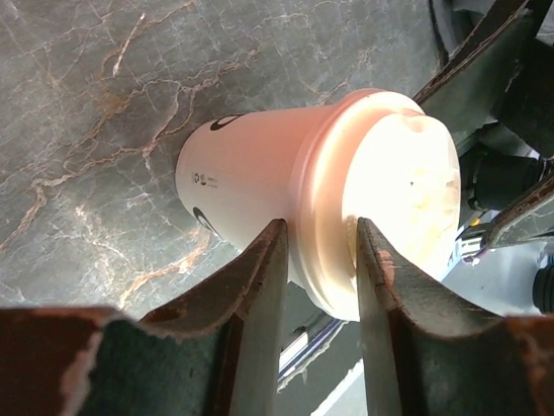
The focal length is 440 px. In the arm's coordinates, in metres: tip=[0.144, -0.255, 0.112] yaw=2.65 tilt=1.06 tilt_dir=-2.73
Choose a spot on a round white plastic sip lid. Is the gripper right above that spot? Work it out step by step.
Round white plastic sip lid: pixel (379, 173)
Spot straight below the gripper: (242, 211)
Offset right in the picture ≈ 0.017 m
Offset up in the picture ≈ 0.018 m
Picture right, in the arm's axes = (cos(yaw), sin(yaw)) = (cos(2.65), sin(2.65)) = (-0.882, 0.472)
Picture up, in the arm's axes = (-sin(yaw), cos(yaw)) = (-0.472, -0.882)
Move = offset right * picture right + offset up * picture up = 0.017 * (-0.882, 0.472) + 0.018 * (-0.472, -0.882) = (-0.023, -0.008) m
Goal = tip + move = (0.144, -0.255) + (-0.023, -0.008) = (0.121, -0.263) m
Length of the move = sqrt((-0.023)^2 + (-0.008)^2) = 0.024 m
Lined up (within 0.02 m)? 0.024 >= 0.02, so no
